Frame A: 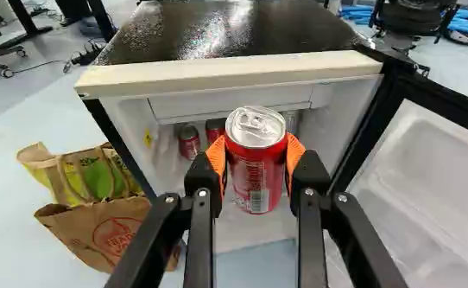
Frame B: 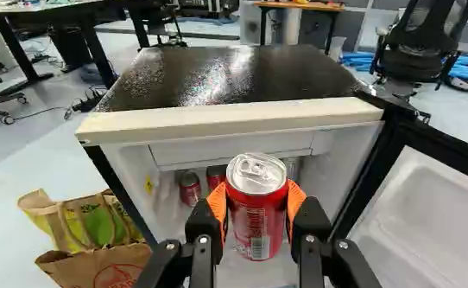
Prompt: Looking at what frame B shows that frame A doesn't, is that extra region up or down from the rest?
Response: up

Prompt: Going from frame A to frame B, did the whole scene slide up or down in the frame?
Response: down

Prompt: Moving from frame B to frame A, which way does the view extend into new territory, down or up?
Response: down

